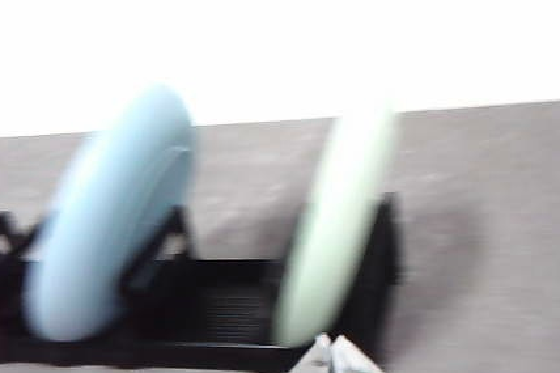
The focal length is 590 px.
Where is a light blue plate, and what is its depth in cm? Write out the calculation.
Pixel: (128, 173)
Opposite edges: (39, 334), (177, 97)
Size in pixels = √((177 - 39)² + (334 - 97)²) = 274 px
Actual size ≈ 17.5 cm
Depth = focal length × actual size / size in pixels = 590 × 17.5 / 274 = 37.7 cm
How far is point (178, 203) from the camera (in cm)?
48.1
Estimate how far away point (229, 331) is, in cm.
44.5
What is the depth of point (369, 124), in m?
0.309
